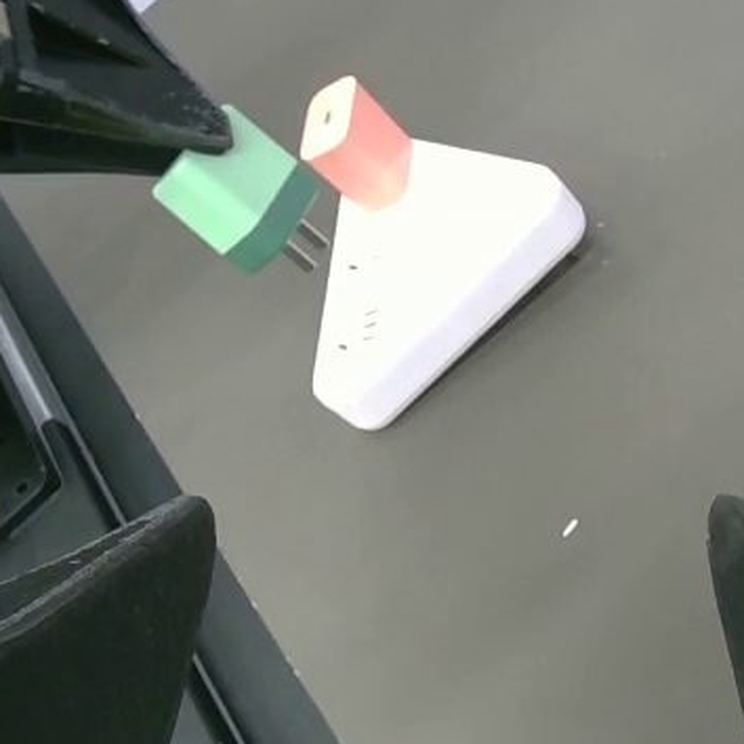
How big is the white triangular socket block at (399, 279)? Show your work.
Real span ~ 12.1 cm
Endpoints: (315, 361), (522, 162)
Apparent span = sqrt((522 - 315)**2 + (361 - 162)**2) = 287 px
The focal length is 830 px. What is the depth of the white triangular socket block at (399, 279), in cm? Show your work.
Depth = focal length * real span / apparent span = 830 * 12.1 / 287 = 35.0 cm
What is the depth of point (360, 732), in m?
0.305
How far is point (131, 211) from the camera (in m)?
0.505
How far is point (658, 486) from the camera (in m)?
0.308
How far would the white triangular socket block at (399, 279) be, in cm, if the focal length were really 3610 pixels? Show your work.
Depth = focal length * real span / apparent span = 3610 * 12.1 / 287 = 152.2 cm
